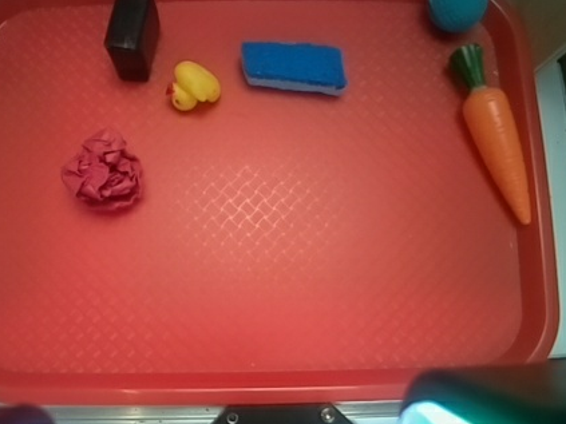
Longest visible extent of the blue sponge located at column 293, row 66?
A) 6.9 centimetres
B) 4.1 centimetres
A) 6.9 centimetres
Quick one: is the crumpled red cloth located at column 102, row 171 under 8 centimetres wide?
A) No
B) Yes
B) Yes
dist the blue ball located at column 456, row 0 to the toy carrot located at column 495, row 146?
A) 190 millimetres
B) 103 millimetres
B) 103 millimetres
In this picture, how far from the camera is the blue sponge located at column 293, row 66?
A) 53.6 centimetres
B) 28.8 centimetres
B) 28.8 centimetres
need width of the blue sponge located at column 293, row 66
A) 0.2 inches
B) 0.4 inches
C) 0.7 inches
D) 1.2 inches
D) 1.2 inches
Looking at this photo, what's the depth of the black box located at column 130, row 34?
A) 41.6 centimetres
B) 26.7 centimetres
B) 26.7 centimetres
